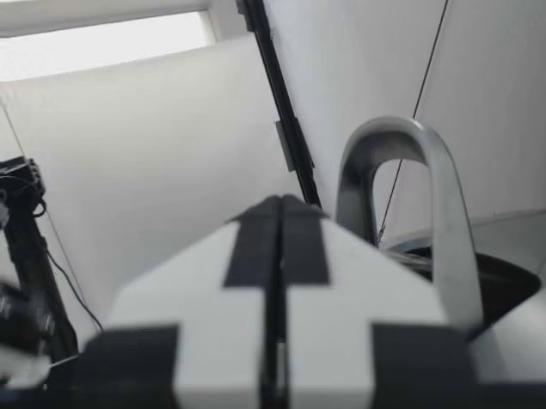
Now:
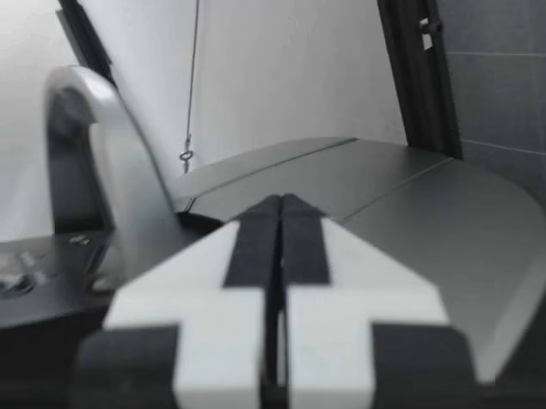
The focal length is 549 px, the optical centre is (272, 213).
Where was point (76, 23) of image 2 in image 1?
[290, 133]
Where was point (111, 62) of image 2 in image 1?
[314, 165]
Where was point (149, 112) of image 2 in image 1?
hidden
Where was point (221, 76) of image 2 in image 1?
[420, 172]
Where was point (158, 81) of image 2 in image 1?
hidden
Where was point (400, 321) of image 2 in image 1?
on the gripper
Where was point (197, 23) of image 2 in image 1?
hidden
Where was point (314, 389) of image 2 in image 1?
moved
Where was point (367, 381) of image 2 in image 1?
on the gripper
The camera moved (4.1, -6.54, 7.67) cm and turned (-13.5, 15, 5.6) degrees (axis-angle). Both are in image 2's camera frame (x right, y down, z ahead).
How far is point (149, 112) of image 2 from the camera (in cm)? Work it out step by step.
Same point in image 1: hidden, so can't triangulate
Depth by eye ≈ 67.3 cm
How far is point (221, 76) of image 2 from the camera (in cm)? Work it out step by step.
Same point in image 1: (420, 172)
Lens distortion: small
With the camera's turn undone = (420, 172) rotated by (13.5, -15, -5.6) degrees = (265, 33)
Disparity in x = 265 - 221 = 44 px
Pixels from centre = 265 - 272 = -7 px
Depth = (focal length · move right - pixels from centre · move ahead) / disparity = (549 · 4.1 - (-7) · 7.67) / 44 = (2250.9 - (-53.69)) / 44 = 2304.59 / 44 = 52.4 cm
